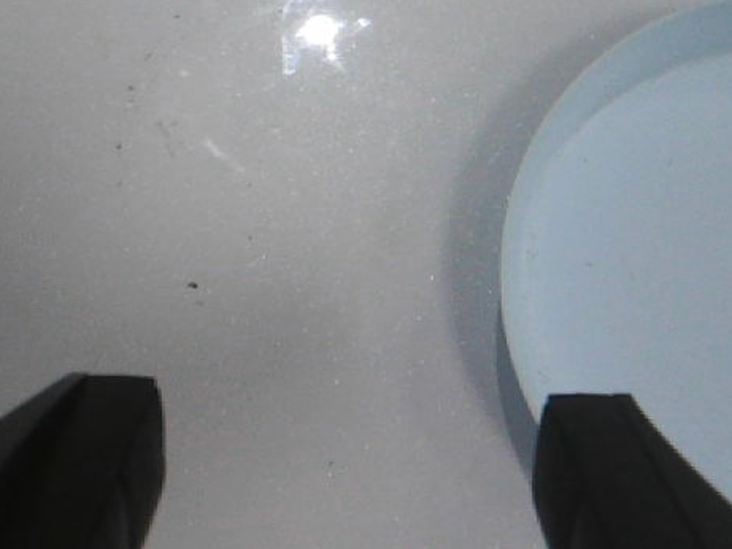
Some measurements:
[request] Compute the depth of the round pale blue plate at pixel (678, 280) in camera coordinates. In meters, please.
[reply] 0.240 meters
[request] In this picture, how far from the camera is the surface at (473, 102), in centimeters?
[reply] 25.4 centimeters
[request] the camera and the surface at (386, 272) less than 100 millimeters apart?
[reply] no
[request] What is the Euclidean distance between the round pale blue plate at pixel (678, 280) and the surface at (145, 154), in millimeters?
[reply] 172 millimeters
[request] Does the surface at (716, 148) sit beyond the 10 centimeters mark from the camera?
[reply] yes
